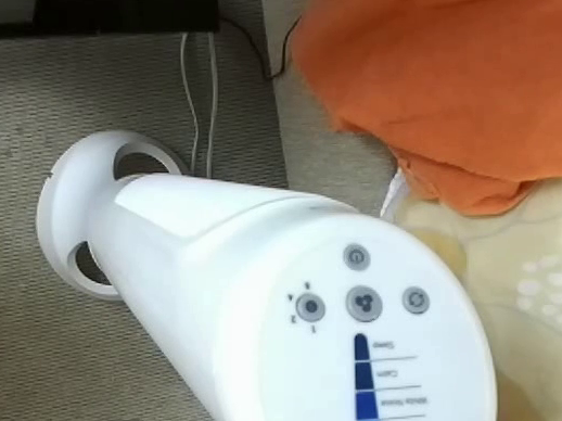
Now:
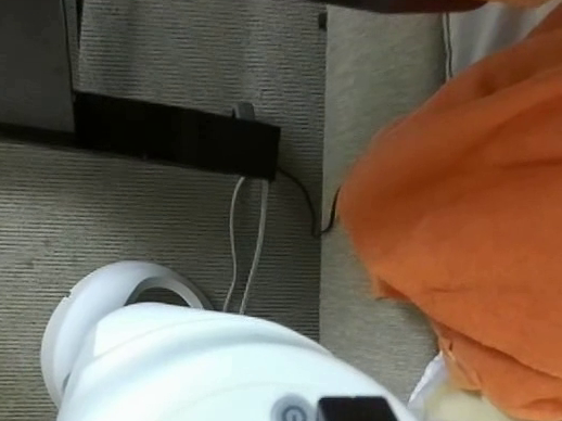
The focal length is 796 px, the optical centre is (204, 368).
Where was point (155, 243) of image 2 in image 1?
[118, 111]
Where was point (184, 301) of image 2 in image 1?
[158, 161]
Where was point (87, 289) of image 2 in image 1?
[68, 166]
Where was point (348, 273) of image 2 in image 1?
[307, 112]
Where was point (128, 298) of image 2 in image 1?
[113, 169]
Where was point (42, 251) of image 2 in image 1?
[17, 138]
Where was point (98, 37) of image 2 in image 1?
out of view
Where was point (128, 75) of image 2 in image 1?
out of view
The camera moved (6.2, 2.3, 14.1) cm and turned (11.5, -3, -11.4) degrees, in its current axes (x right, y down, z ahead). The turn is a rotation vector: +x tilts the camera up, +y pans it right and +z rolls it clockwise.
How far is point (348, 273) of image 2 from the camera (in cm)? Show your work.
In image 1: (307, 112)
Lens distortion: small
Without the rotation = (307, 112) rotated by (-11.5, 3, 11.4) degrees = (376, 305)
Parallax in y = 305 - 273 = 32 px
Pixels from centre = 305 - 368 = -63 px
Depth = (focal length × move down - pixels from centre × move ahead) / parallax = (796 × 2.3 - (-63) × 14.1) / 32 = (1830.8 - (-888.3)) / 32 = 2719.1 / 32 = 85.0 cm
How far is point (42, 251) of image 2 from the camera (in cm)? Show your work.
In image 1: (17, 138)
Lens distortion: small
Without the rotation = (17, 138) rotated by (-11.5, 3, 11.4) degrees = (98, 278)
Parallax in x = 98 - 42 = 56 px
Pixels from centre = 98 - 204 = -106 px
Depth = (focal length × move right - pixels from centre × move ahead) / parallax = (796 × 6.2 - (-106) × 14.1) / 56 = (4935.2 - (-1494.6)) / 56 = 6429.8 / 56 = 114.8 cm
